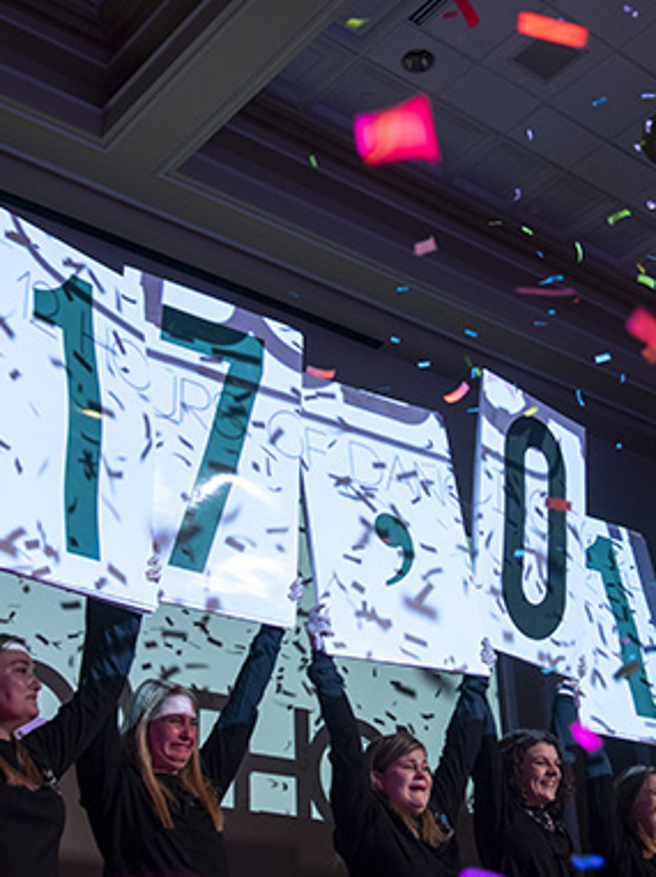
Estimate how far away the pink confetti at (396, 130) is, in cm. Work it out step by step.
Endpoints: (353, 130), (435, 130)
True size ~ 29.5 cm
Size in pixels = 435 - 353 = 82 px
Focal length ~ 1190 px
Depth = focal length * true size / size in pixels = 1190 * 29.5 / 82 = 428.1 cm
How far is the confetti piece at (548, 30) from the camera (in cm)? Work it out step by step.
Endpoints: (516, 21), (588, 39)
True size ~ 23.4 cm
Size in pixels = sqrt((588 - 516)**2 + (39 - 21)**2) = 74 px
Depth = focal length * true size / size in pixels = 1190 * 23.4 / 74 = 376.3 cm
